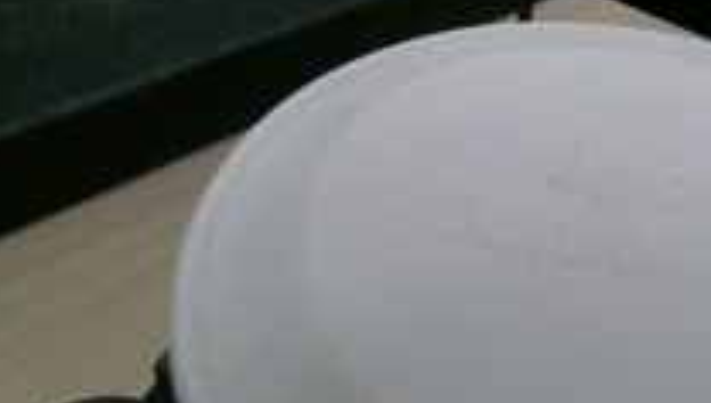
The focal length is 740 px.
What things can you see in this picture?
A round white lid-like object, a pale wood-look surface, a dark panel with a black edge, and a bit of something black at the bottom left.
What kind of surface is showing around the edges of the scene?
It is a pale tan surface that looks like light wood.
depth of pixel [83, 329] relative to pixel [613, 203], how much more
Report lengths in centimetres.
26.7cm.
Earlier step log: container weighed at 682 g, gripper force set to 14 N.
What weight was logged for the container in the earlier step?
The container was logged at 682 g.
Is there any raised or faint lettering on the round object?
Yes, faint lettering.
